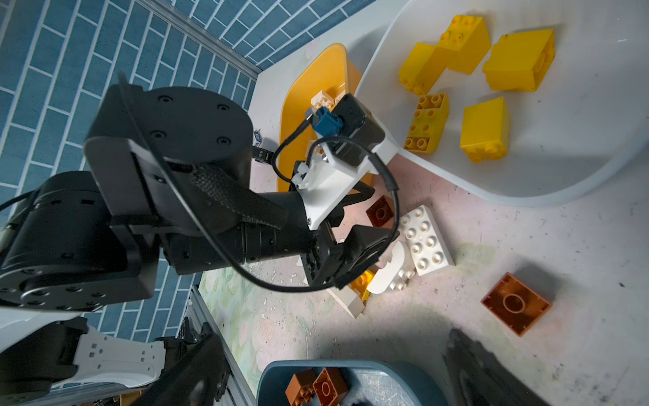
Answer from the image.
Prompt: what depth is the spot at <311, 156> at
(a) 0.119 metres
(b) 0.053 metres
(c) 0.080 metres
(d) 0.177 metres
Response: d

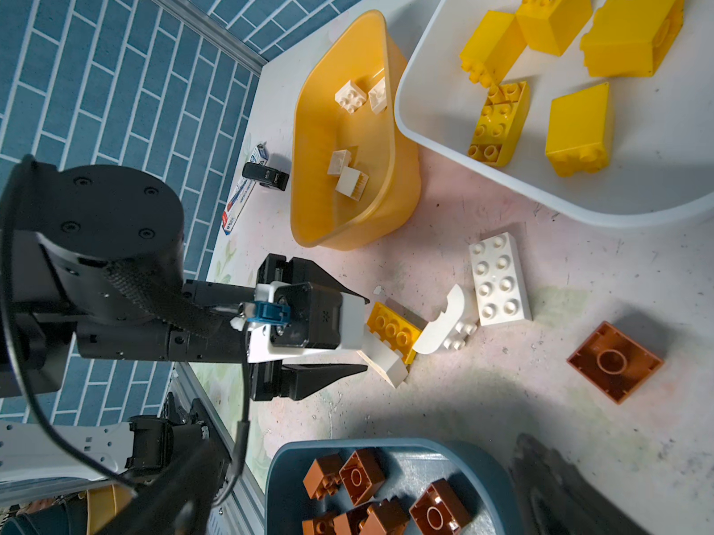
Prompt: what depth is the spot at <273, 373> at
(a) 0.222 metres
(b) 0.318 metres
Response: a

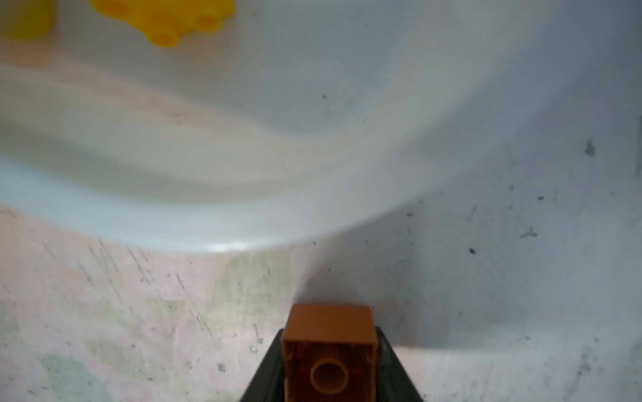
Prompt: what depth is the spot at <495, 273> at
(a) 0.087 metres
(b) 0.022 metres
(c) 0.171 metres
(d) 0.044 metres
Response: a

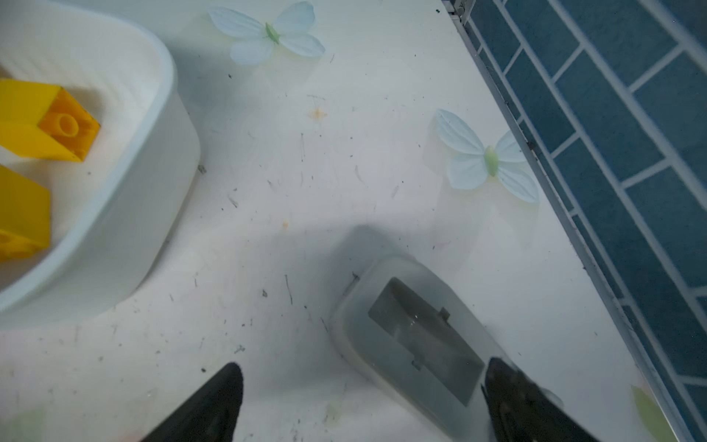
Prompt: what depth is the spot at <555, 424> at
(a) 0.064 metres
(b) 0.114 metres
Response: a

